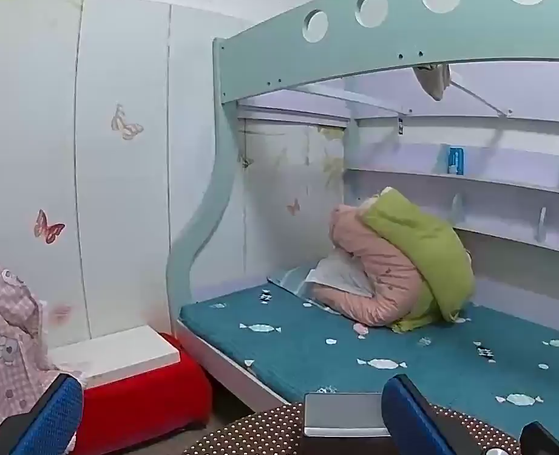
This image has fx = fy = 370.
Q1. Is point (526, 123) in excess of 0.8 meters from the lens?
A1. yes

Q2. From this vantage point, how far off is point (369, 316)? (Unit: metres) Reply in plain English.
A2. Its depth is about 1.47 meters.

Q3. what is distance of point (84, 268) to the camera
(Unit: metres) Reply in plain English.
A3. Around 1.34 meters.

Q4. Tell me how far into the scene point (202, 250) sits, measured from the camera. (Unit: metres) Reply in plain English.
A4. 1.68 meters, roughly.

